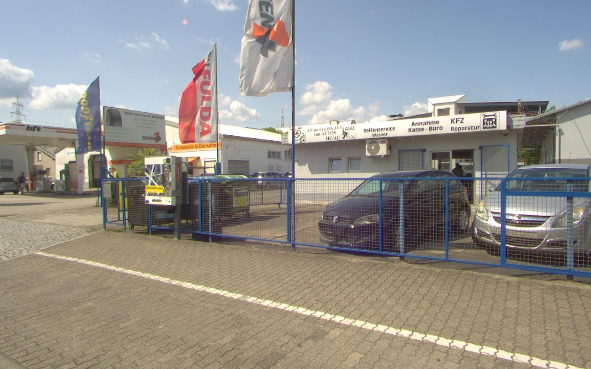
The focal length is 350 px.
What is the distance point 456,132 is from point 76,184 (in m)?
29.1

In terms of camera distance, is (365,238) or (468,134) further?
(468,134)

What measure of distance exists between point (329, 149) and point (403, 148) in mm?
3420

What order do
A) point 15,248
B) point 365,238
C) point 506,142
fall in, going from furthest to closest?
point 506,142
point 15,248
point 365,238

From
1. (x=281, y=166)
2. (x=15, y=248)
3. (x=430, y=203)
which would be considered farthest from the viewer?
(x=281, y=166)

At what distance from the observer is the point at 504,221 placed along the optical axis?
4.52 m

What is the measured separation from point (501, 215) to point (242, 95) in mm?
4271

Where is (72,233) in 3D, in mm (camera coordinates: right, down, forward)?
(-5498, 1173, 8921)

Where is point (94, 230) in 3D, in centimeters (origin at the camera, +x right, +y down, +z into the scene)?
(-530, 116, 949)

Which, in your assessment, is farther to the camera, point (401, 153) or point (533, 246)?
point (401, 153)

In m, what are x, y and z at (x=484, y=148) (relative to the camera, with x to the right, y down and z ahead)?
(6.96, -1.26, 12.83)

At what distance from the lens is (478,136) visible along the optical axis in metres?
12.9

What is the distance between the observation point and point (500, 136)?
12546 millimetres

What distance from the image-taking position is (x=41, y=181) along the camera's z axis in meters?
31.8

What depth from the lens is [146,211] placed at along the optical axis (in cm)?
888

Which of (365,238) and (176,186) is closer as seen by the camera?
(365,238)

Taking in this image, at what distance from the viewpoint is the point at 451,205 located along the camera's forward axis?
475cm

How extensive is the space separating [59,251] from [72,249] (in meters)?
0.21

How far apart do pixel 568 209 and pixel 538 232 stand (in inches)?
37.2

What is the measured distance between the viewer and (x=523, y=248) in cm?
509

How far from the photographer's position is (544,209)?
487cm

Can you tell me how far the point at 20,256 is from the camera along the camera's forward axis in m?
6.70

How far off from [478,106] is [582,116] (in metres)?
46.8
